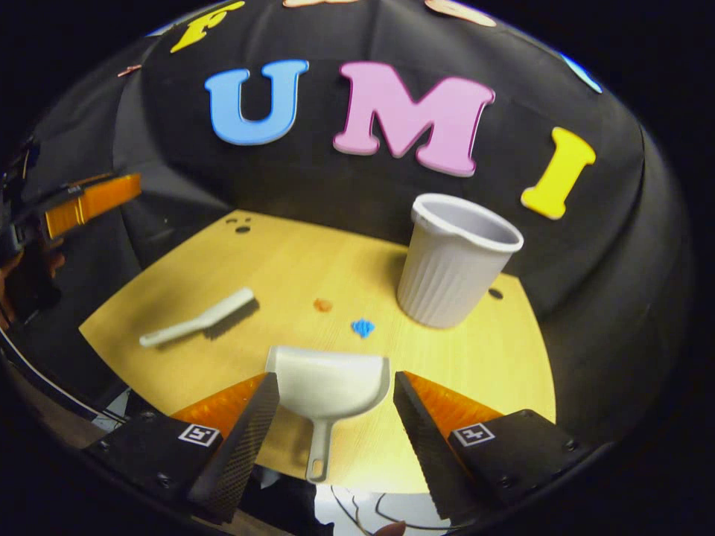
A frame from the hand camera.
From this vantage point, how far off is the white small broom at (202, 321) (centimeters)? approximately 34.5cm
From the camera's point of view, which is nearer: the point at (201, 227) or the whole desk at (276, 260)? the whole desk at (276, 260)
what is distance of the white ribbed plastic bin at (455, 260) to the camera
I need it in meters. approximately 0.381m
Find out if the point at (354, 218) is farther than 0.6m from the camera yes
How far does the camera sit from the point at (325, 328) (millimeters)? approximately 459mm
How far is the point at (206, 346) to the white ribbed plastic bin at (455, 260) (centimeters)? approximately 48.7cm
